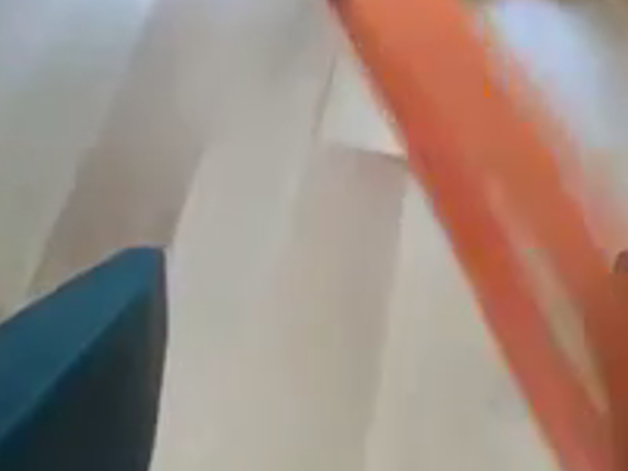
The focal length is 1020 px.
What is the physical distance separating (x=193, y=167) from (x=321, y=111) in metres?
0.073

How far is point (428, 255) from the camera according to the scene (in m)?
0.444

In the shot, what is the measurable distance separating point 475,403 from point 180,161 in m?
0.162

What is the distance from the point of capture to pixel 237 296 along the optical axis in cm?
41.6

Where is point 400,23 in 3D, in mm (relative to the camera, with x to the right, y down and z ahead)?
(7, -17, 80)

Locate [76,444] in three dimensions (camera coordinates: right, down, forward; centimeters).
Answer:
(-1.8, 1.5, 7.8)

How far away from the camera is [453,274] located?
1.446 ft

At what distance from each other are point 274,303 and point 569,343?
33.2 cm

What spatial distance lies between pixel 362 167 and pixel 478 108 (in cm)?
38.5

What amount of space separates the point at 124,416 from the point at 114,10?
43.4cm

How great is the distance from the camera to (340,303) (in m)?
0.422

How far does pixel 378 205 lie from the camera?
0.455 meters

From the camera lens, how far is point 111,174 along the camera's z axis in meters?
0.440

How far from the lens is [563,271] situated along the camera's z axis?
86mm

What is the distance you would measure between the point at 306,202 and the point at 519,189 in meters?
0.366

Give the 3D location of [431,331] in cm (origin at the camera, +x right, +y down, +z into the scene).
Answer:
(4.8, 3.8, 42.3)

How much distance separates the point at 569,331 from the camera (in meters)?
0.087

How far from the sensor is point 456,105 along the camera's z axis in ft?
0.269
